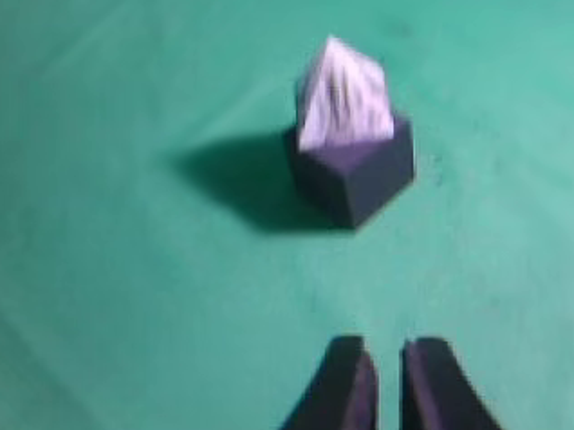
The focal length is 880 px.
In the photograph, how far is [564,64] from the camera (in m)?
0.66

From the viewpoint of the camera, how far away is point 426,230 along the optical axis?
1.900 ft

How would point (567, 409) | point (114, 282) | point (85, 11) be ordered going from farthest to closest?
point (85, 11) > point (114, 282) > point (567, 409)

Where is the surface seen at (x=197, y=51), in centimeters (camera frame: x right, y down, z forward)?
(-7.4, -13.5, 73.5)

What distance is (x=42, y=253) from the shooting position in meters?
0.62

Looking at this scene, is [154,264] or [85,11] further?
[85,11]

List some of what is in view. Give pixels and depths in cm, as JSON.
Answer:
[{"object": "cube", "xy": [360, 170], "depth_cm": 54.1}, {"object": "pyramid", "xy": [343, 98], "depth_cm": 54.1}]

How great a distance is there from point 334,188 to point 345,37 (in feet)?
0.70

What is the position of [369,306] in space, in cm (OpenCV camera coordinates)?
(5.1, 5.6, 55.0)

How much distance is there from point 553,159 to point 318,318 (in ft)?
0.66

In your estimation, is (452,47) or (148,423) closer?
(148,423)

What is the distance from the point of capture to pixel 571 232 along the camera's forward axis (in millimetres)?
559

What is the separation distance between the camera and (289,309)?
558 mm

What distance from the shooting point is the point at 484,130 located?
24.74 inches

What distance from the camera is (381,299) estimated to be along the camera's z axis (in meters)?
0.55

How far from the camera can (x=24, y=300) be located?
23.66 inches

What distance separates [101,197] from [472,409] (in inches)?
22.50

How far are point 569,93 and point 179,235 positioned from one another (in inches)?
11.86
